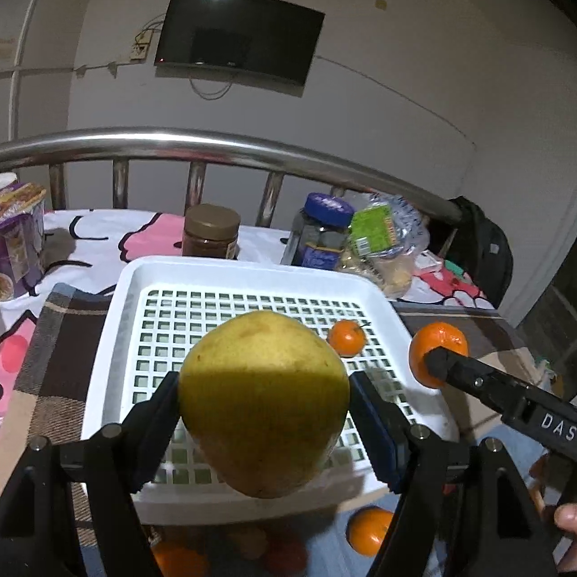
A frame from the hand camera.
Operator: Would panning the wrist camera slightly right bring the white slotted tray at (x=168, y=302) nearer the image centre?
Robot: no
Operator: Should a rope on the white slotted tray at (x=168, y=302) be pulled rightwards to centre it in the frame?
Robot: yes
